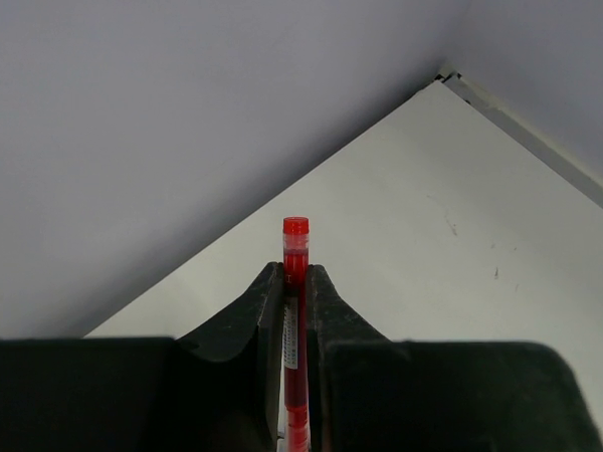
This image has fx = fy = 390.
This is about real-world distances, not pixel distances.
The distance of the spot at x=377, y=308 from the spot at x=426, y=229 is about 88 millimeters.
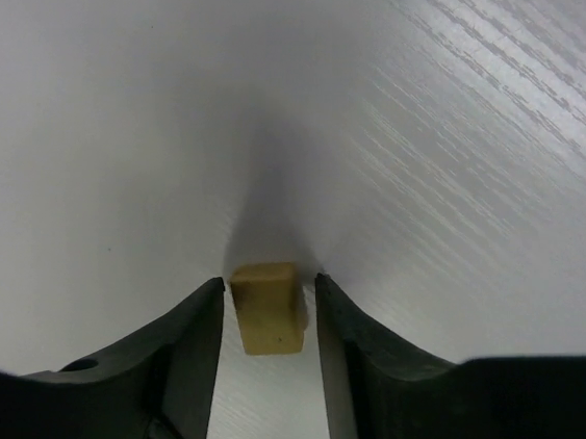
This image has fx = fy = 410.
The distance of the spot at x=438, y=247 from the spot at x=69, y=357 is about 172 millimeters.
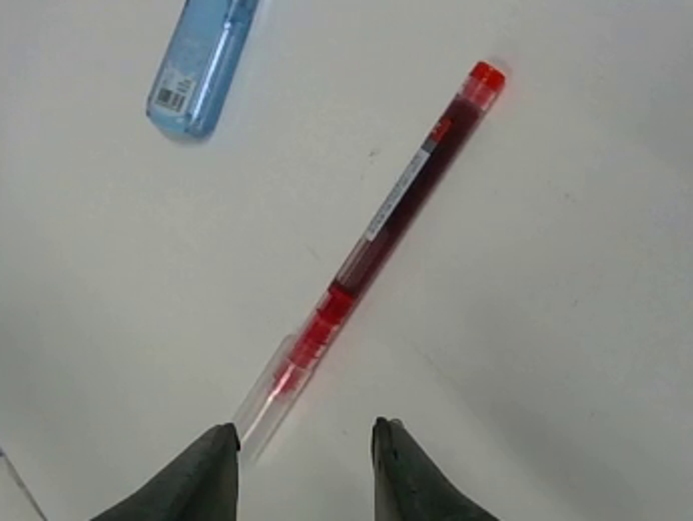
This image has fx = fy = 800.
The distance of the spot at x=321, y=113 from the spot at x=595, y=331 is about 111 millimeters.
